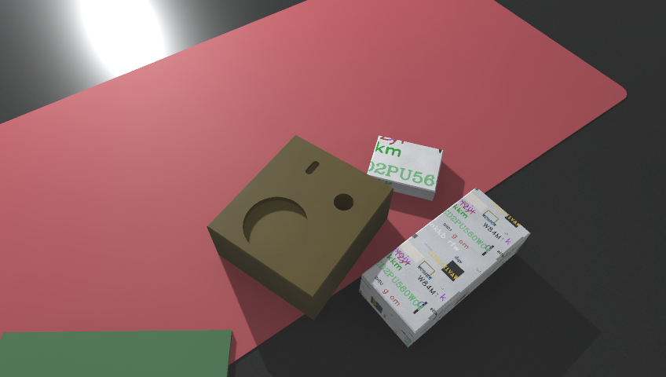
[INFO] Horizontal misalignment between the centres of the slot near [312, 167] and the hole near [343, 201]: 3.5 centimeters
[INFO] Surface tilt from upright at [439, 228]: 90 deg
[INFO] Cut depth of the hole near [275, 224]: 0.4 centimeters
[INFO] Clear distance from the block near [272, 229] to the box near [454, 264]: 1.3 centimeters
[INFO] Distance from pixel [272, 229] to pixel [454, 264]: 11.7 centimeters
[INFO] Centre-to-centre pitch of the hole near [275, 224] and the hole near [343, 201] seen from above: 4.7 centimeters
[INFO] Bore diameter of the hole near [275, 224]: 4.1 centimeters
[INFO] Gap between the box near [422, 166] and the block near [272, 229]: 1.6 centimeters
